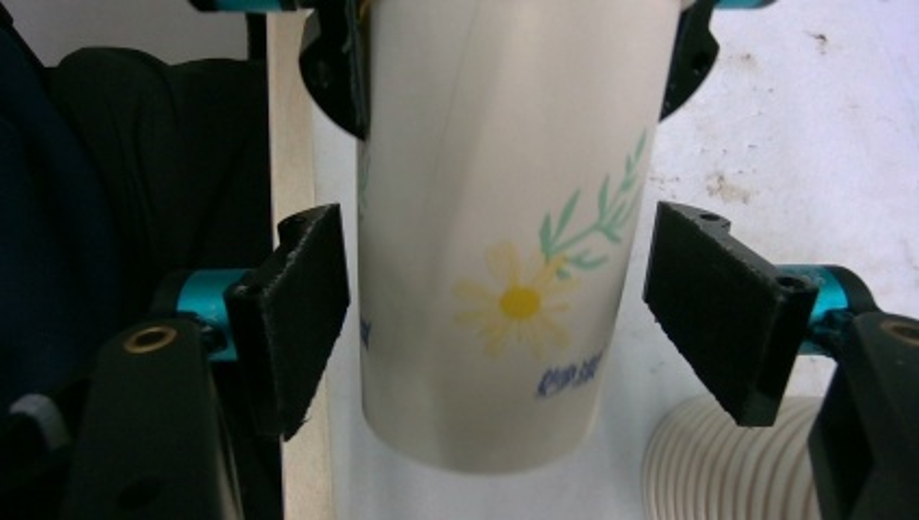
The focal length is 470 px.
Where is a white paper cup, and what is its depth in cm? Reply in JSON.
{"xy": [519, 81], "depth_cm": 5.6}
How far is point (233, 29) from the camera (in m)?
0.88
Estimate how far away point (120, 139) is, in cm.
26.8
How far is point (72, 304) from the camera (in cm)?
21.0
